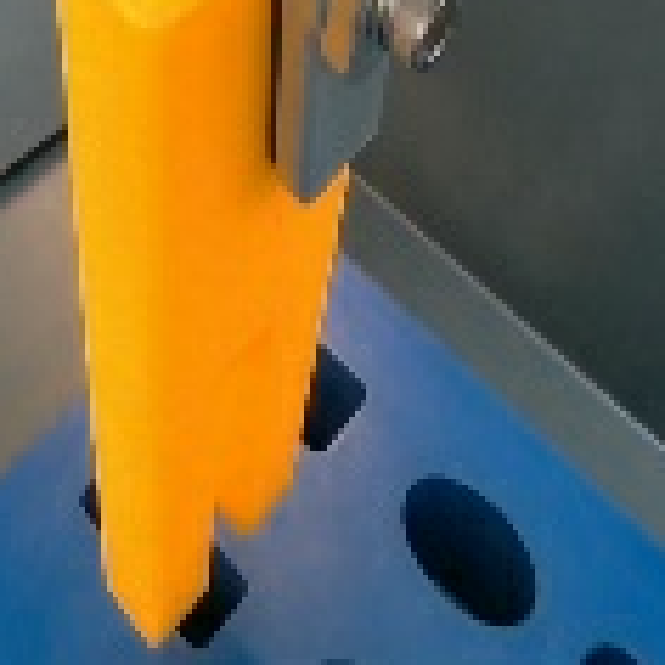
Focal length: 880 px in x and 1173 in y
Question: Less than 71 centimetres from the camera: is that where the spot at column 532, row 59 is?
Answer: yes

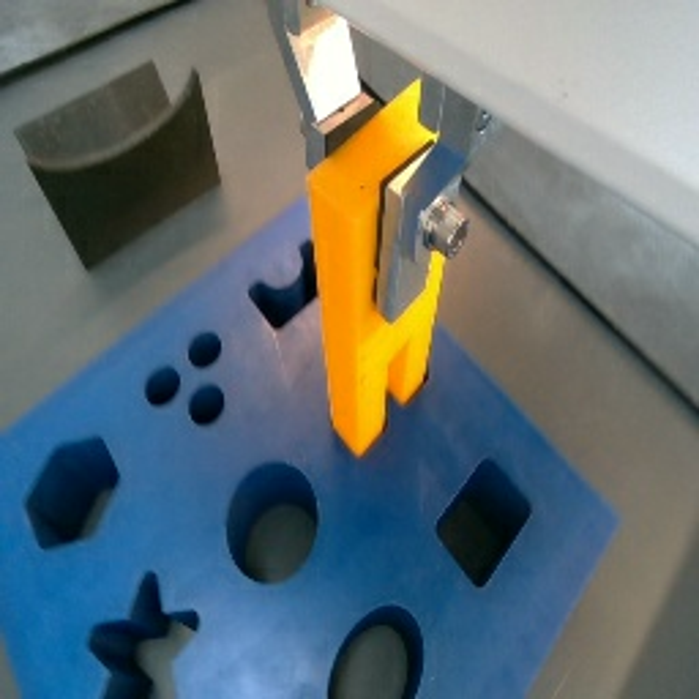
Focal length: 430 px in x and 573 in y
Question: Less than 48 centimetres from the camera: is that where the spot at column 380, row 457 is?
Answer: yes

